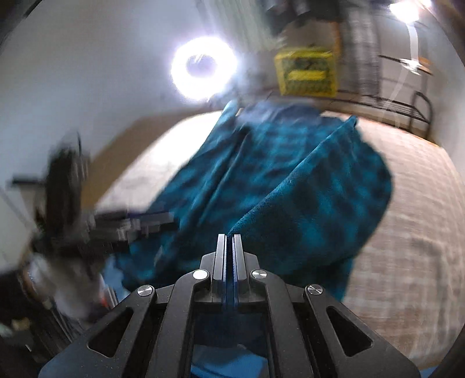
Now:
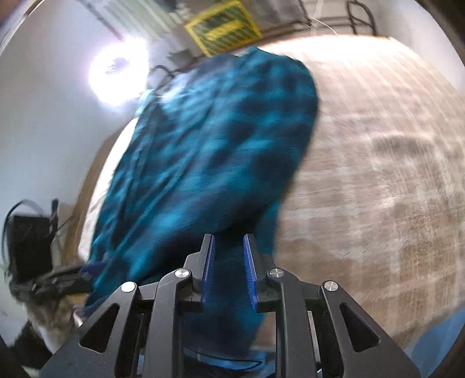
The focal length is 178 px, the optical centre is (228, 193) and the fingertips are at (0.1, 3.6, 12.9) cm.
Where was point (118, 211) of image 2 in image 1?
[190, 212]
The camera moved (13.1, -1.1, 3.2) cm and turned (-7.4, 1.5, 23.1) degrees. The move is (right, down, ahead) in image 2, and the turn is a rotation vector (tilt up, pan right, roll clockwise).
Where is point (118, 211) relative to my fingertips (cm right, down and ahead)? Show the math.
Match in image 1: (190, 212)
Lens distortion: too large to triangulate
Estimated depth ~ 26.9 cm
Right of the camera ~ -19.4 cm
Down from the camera ~ 3.2 cm
Offset = (right, down, depth) - fingertips = (-19.4, 3.2, 26.9) - (0.1, 3.6, 12.9) = (-19.5, -0.4, 14.0) cm
Between the fingers? no
